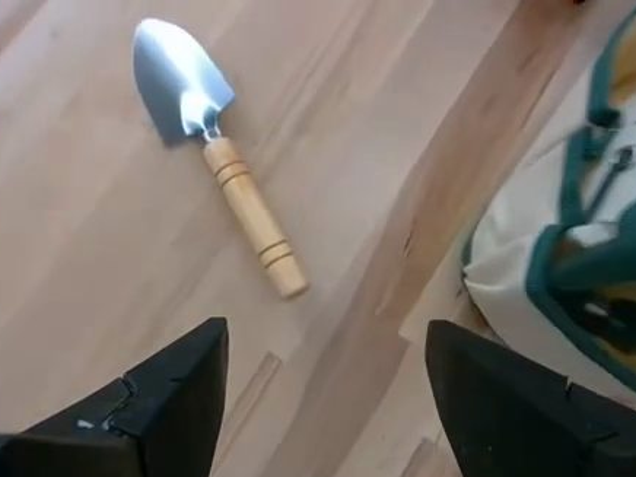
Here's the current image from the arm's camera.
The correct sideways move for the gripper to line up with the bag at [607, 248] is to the right.
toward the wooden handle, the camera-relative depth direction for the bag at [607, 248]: farther
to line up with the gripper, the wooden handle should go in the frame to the right.
